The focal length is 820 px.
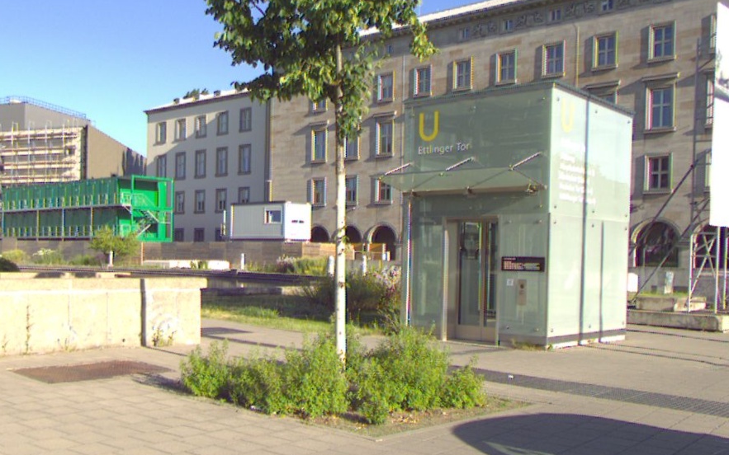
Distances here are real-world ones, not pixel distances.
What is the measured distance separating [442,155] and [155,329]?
6528mm

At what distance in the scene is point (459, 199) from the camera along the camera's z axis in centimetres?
1521

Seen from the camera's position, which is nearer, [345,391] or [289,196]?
[345,391]

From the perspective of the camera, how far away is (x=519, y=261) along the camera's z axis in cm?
1444

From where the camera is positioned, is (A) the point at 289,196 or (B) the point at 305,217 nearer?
(B) the point at 305,217

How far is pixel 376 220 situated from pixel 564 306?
187 ft

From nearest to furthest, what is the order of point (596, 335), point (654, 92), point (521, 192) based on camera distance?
point (521, 192)
point (596, 335)
point (654, 92)

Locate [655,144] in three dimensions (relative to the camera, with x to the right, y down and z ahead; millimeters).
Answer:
(18367, -5069, 58651)

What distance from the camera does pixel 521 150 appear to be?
1456cm

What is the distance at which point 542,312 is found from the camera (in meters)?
14.2

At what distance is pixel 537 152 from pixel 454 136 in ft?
5.18

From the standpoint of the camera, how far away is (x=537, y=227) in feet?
47.0

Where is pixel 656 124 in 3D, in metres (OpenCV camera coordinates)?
(18.36, -6.35, 58.57)

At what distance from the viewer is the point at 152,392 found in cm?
753

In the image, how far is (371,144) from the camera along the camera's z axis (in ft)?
236

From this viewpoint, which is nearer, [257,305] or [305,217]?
[257,305]

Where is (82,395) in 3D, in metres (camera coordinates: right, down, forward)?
(-2.56, 1.48, 7.11)

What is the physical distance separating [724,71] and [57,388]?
16830 millimetres

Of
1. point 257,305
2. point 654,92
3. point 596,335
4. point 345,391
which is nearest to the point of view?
point 345,391

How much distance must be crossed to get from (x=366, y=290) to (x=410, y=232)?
4.54 m

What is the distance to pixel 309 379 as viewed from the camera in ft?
23.4

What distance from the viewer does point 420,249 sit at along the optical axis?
615 inches

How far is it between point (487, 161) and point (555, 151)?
113 cm
